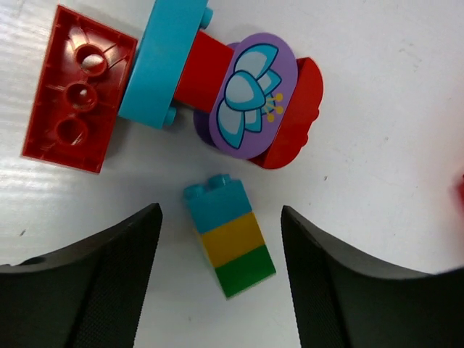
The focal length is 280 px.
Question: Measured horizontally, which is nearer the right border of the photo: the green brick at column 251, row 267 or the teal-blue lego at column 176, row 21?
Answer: the green brick

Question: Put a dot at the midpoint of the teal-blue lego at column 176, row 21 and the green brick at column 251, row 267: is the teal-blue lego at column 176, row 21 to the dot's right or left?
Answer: left

